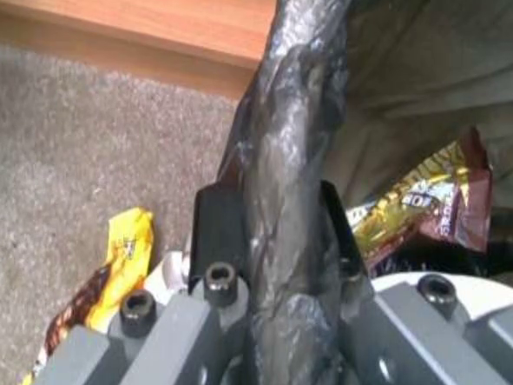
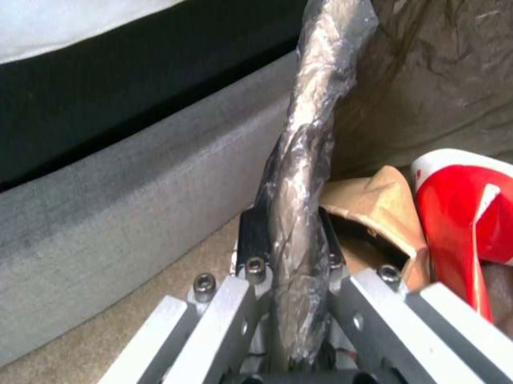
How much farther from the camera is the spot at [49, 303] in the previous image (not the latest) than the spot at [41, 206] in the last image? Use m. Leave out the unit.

0.069

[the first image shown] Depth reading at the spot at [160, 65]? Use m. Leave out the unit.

0.453

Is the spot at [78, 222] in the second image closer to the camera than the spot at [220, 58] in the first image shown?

Yes.

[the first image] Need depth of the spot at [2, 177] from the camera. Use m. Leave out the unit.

0.398

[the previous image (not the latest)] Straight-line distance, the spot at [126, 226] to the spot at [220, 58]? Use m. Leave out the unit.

0.153

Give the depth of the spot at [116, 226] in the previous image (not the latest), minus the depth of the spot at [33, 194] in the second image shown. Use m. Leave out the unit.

0.096

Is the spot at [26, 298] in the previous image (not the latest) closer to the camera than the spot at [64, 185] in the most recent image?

No.

